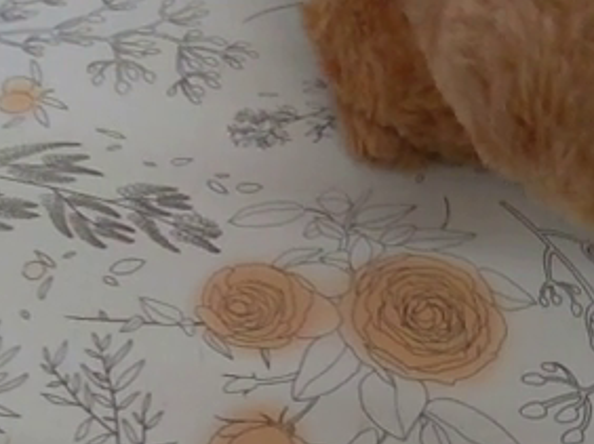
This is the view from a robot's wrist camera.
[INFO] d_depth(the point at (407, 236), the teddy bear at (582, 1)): 10.3 cm
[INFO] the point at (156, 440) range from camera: 17.7 cm
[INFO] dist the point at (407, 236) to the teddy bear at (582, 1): 10.9 cm
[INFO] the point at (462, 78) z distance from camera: 14.8 cm
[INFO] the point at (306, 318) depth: 20.4 cm
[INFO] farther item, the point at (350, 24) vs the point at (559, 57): the point at (350, 24)
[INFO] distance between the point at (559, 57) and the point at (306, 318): 9.8 cm
